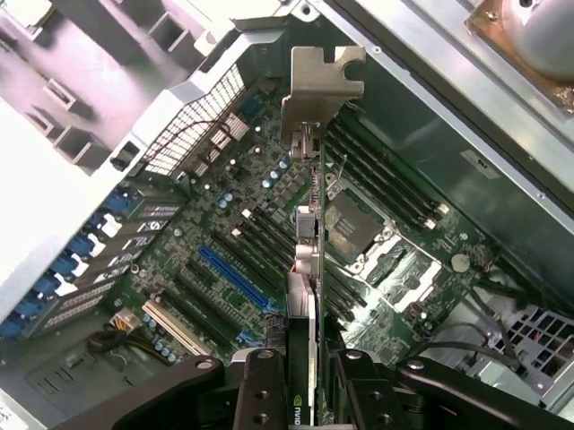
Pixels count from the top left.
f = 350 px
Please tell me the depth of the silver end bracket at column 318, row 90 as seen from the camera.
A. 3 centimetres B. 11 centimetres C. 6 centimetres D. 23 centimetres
B

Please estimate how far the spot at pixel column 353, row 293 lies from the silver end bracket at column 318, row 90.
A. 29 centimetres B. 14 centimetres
A

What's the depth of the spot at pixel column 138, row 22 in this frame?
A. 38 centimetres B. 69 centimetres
A

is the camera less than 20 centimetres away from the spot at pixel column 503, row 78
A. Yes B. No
B

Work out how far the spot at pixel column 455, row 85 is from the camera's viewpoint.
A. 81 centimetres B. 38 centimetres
B

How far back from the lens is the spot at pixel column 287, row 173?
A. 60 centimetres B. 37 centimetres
B

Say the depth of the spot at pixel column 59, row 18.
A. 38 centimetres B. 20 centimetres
A

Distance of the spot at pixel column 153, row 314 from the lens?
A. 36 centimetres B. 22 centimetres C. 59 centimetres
A

